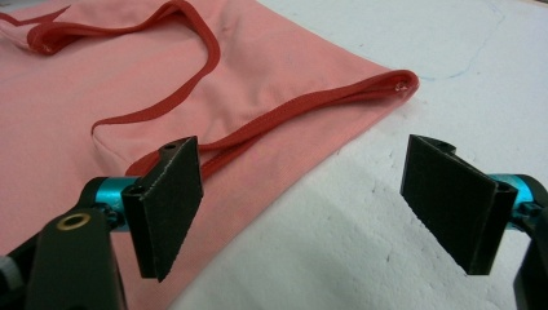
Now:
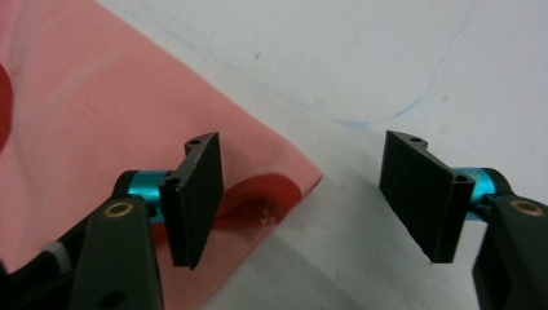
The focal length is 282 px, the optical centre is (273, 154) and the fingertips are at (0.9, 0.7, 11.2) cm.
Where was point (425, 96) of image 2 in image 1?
[466, 71]
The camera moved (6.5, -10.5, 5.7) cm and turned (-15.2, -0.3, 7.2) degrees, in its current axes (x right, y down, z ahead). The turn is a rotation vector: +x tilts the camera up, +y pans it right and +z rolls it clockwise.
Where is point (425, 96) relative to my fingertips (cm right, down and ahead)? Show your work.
Match in image 1: (466, 71)
Lens distortion: small
Corrected for the turn = (466, 71) rotated by (15.2, 0.3, -7.2) degrees = (477, -49)
Parallax in y = -49 - 96 = -145 px
Pixels from centre = -49 - 154 = -203 px
Depth = (focal length * move down - pixels from centre * move ahead) / parallax = (282 * (-10.5) - (-203) * 5.7) / (-145) = (-2961 - (-1157.1)) / (-145) = -1803.9 / (-145) = 12.4 cm
Right of the camera = (x - centre x) * depth / focal length = (425 - 273) * 12.4 / 282 = 6.7 cm
Down from the camera = (y - centre y) * depth / focal length = (96 - 154) * 12.4 / 282 = -2.6 cm
From the fingertips = (right, down, depth) - fingertips = (6.7, -2.6, 12.4) - (0.9, 0.7, 11.2) = (5.8, -3.3, 1.2) cm
Would closing now pinch that exact spot? no
